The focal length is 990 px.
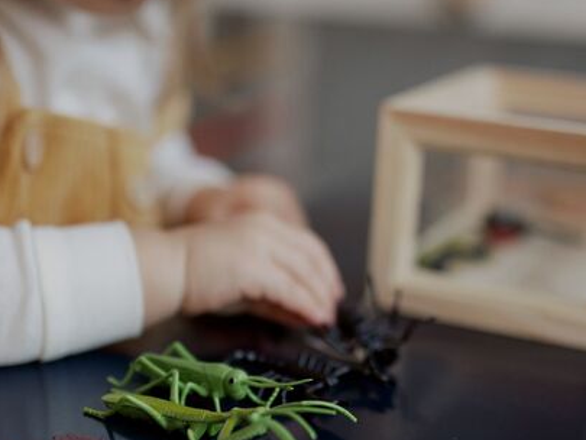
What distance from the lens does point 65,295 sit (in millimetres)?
549

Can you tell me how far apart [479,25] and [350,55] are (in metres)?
0.32

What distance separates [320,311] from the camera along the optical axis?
0.60 metres

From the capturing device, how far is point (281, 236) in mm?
628

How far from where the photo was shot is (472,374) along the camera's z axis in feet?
1.86

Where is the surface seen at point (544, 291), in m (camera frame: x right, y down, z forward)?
(0.18, 0.05, 0.69)

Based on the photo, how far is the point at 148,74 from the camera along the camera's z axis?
881 mm

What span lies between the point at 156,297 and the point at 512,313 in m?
0.22

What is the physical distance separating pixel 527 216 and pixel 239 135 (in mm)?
1052

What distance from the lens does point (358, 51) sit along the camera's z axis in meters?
1.92

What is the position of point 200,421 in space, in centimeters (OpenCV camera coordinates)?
(-4, 10, 47)

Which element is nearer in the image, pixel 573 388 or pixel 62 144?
pixel 573 388

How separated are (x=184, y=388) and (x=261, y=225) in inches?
6.0

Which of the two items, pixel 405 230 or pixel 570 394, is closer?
pixel 570 394

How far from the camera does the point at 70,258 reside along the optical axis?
1.86 ft

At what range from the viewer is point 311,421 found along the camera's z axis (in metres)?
0.49

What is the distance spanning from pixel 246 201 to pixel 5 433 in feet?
1.19

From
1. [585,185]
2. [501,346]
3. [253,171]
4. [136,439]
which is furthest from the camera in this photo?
[253,171]

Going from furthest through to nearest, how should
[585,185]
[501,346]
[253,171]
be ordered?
[253,171]
[585,185]
[501,346]

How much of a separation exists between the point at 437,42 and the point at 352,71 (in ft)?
0.57

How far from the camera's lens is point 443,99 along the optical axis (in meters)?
0.71

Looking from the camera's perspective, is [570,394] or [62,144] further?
[62,144]

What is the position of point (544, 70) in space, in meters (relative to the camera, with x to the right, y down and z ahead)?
(0.45, -0.27, 1.78)
